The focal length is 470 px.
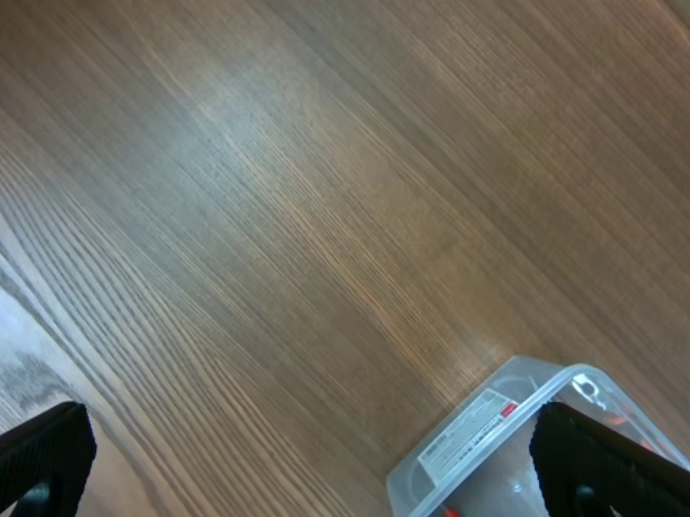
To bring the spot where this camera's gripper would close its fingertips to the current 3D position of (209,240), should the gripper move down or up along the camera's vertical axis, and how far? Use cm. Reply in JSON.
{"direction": "up", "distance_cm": 4.9}

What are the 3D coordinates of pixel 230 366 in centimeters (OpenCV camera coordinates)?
(-9.7, 9.2, 39.0)

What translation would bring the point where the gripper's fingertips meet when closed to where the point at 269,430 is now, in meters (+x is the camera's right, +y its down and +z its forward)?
(-0.058, 0.112, 0.297)

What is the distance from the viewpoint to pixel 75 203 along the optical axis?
1.249 ft

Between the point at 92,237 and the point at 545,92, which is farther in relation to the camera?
the point at 545,92

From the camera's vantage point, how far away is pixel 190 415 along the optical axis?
1.265ft

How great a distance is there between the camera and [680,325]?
1.405ft

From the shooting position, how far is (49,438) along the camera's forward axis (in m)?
0.08

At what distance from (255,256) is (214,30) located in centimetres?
19.9

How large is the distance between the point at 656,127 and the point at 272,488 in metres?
0.46

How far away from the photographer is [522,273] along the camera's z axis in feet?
1.36

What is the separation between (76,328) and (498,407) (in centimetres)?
34.2

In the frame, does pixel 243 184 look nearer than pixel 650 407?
Yes

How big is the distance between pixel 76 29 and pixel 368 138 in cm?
26.8

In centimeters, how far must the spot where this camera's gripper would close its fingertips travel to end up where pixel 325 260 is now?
30.7

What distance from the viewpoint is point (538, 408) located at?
0.31m

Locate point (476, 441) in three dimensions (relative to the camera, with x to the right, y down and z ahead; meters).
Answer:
(0.088, 0.123, 0.318)

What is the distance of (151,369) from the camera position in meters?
0.38

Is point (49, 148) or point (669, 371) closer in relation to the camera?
point (49, 148)

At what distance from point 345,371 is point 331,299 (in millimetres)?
62

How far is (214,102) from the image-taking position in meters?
0.40

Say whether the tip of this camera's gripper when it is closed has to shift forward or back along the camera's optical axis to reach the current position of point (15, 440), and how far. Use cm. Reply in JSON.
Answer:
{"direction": "back", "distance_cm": 2.4}

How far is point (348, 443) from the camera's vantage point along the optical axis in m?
0.40

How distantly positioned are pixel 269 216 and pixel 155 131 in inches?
4.77

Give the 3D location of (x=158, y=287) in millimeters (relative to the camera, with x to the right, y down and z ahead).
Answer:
(-158, 25, 386)
